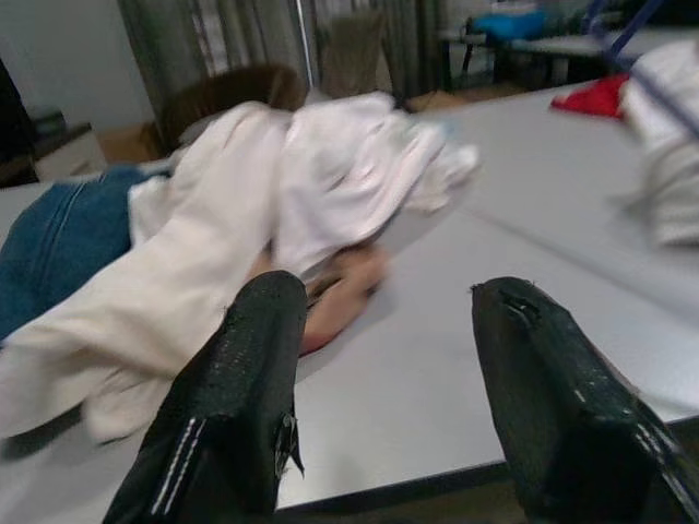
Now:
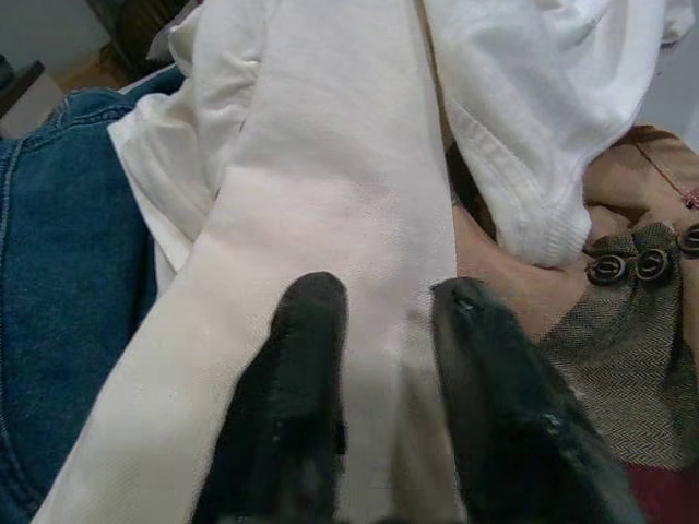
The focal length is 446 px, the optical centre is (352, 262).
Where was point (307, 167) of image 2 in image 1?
[205, 221]
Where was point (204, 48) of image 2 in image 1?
[183, 166]
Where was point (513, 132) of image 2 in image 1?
[295, 227]
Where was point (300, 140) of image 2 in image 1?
[206, 210]
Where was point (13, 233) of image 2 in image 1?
[70, 224]
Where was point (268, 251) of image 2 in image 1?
[177, 246]
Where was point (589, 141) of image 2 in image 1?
[330, 238]
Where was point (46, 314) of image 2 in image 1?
[74, 262]
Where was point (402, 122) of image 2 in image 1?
[251, 213]
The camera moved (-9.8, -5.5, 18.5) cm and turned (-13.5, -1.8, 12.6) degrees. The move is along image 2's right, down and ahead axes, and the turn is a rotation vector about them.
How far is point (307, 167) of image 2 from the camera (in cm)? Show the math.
In image 1: (205, 221)
Lens distortion: small
With the camera's turn undone = (205, 221) rotated by (13.5, 1.8, -12.6) degrees = (197, 146)
Shift in x = 197 - 307 = -110 px
Pixels from centre = 197 - 352 = -155 px
Depth = (focal length · move right - pixels from centre · move ahead) / shift = (446 · (-9.8) - (-155) · 18.5) / (-110) = (-4370.8 - (-2867.5)) / (-110) = -1503.3 / (-110) = 13.7 cm
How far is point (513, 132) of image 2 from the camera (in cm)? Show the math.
In image 1: (295, 227)
Lens distortion: small
With the camera's turn undone = (295, 227) rotated by (13.5, 1.8, -12.6) degrees = (289, 131)
Shift in x = 289 - 513 = -224 px
Pixels from centre = 289 - 352 = -63 px
Depth = (focal length · move right - pixels from centre · move ahead) / shift = (446 · (-9.8) - (-63) · 18.5) / (-224) = (-4370.8 - (-1165.5)) / (-224) = -3205.3 / (-224) = 14.3 cm
